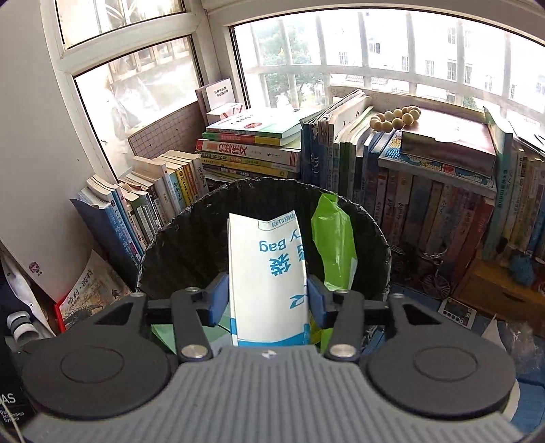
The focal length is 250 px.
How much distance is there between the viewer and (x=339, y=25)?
49.4 centimetres

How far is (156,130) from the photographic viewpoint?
63.2 centimetres

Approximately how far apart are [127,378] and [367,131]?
481mm

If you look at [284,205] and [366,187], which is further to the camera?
[366,187]

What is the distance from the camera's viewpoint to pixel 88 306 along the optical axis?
45.4 cm

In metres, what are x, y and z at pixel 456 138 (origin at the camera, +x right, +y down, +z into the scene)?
(0.296, -0.125, 0.307)

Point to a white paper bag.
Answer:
(269, 272)

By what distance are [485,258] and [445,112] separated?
0.300m

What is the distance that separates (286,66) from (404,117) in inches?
18.13

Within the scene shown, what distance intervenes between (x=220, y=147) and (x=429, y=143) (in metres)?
0.432

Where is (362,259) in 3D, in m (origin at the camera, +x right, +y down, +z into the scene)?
(0.112, 0.050, 0.287)

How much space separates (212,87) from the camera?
0.664m

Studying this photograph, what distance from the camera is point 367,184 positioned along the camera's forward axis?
423mm

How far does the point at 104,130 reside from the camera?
0.527 metres

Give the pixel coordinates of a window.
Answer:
(374, 54)

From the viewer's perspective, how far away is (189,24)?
560 mm

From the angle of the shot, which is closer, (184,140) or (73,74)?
(73,74)

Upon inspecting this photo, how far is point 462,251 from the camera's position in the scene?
1.146 ft
